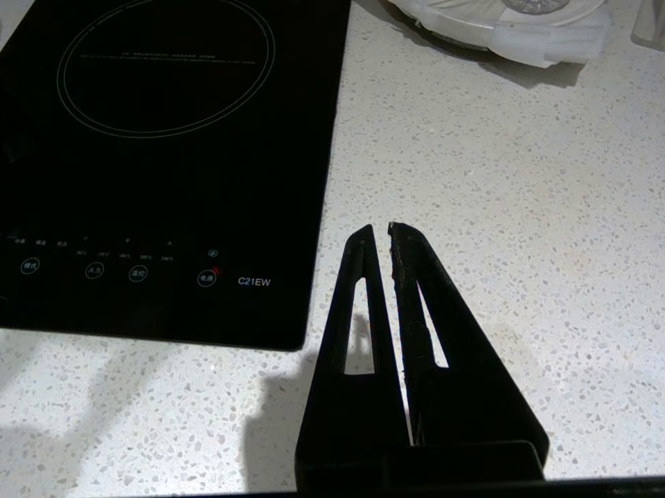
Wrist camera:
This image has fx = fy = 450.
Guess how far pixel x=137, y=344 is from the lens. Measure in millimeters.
281 millimeters.
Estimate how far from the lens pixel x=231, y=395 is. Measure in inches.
10.4 inches.
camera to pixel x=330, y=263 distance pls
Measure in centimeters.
30.0 centimeters.
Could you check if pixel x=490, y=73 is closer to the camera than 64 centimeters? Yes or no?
Yes.
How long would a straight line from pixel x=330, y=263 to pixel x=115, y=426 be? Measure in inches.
6.2 inches.
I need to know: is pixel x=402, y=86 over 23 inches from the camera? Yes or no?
No.
